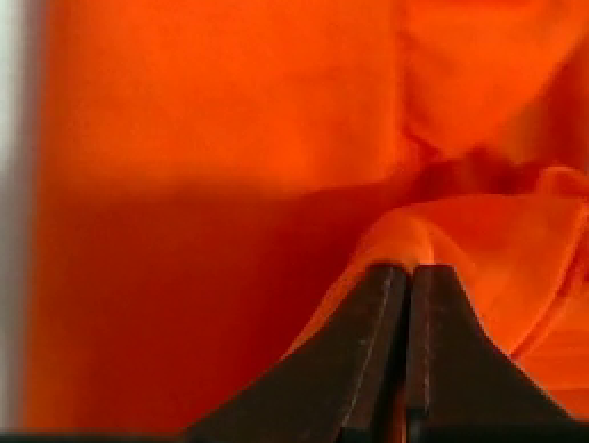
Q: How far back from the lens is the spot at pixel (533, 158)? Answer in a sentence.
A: Relative to the camera, the spot at pixel (533, 158) sits at a depth of 0.296 m.
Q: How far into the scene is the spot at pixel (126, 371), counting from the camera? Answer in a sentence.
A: Looking through the camera, the spot at pixel (126, 371) is about 0.190 m away.
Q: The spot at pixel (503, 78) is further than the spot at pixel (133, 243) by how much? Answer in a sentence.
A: Relative to the camera, the spot at pixel (503, 78) is deeper than the spot at pixel (133, 243) by 0.079 m.
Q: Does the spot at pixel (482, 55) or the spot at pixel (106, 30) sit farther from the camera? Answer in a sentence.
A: Of the spot at pixel (482, 55) and the spot at pixel (106, 30), the more remote from the camera is the spot at pixel (482, 55).
